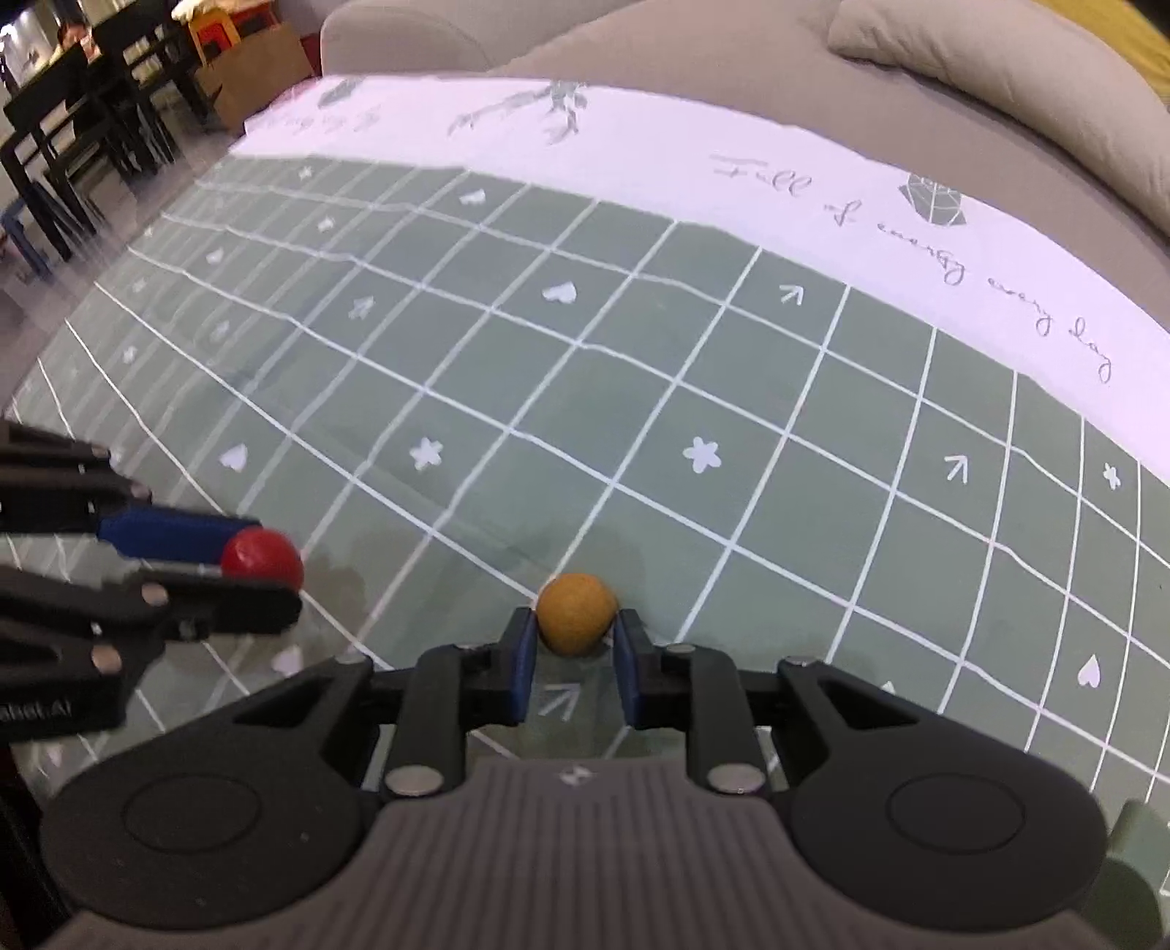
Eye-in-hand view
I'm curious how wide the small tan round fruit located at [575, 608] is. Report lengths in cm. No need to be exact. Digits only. 2
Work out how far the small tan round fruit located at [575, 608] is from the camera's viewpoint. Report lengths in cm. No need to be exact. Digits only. 14
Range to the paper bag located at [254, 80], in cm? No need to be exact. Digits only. 111
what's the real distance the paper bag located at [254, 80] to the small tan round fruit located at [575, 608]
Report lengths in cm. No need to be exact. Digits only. 192
